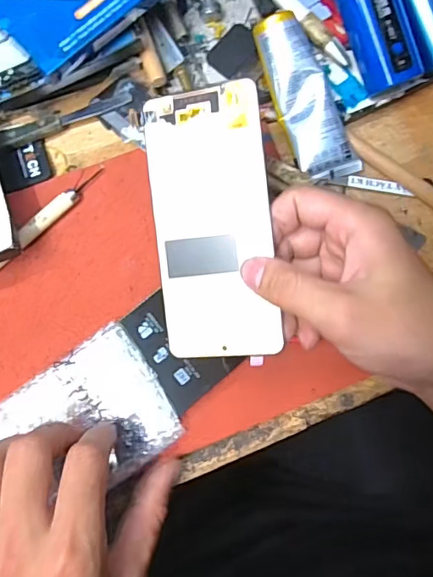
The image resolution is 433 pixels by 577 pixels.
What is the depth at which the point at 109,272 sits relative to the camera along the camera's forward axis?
332mm

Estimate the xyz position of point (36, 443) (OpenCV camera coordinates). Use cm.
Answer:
(-9.1, 7.8, 25.4)

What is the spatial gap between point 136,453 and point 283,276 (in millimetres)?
146

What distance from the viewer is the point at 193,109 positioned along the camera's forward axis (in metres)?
0.28

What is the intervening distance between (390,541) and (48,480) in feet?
0.97

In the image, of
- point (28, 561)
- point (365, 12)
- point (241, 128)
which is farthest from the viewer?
point (365, 12)

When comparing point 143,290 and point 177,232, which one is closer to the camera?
point 177,232

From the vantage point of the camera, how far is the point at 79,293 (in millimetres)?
330

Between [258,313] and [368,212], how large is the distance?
0.08m

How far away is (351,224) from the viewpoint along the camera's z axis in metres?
0.25

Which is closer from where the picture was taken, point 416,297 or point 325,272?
point 416,297

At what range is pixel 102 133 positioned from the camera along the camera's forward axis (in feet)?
1.14

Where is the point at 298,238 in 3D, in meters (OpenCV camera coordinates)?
(0.048, -0.030, 0.284)

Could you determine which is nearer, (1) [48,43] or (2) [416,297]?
(2) [416,297]

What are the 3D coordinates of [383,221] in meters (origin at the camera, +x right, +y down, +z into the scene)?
(0.086, -0.035, 0.248)

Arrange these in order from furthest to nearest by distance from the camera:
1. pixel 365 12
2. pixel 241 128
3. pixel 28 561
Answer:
pixel 365 12 > pixel 241 128 > pixel 28 561

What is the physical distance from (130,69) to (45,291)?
0.17 metres

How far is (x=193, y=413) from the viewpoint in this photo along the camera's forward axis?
316mm

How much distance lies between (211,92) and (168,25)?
0.11 meters

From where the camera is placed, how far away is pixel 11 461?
250 mm

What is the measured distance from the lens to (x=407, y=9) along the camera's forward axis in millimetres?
317

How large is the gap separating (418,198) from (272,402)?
0.17m

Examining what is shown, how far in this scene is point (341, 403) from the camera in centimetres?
32.4
